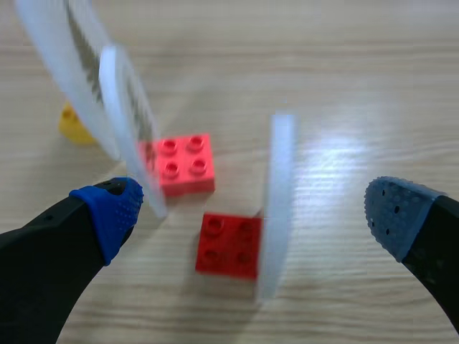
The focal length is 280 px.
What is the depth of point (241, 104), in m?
0.217
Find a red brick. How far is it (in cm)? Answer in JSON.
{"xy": [229, 246], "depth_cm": 15.2}
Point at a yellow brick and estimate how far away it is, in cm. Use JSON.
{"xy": [75, 130], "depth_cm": 18.4}
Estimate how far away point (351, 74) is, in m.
0.232
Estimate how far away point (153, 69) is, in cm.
23.3
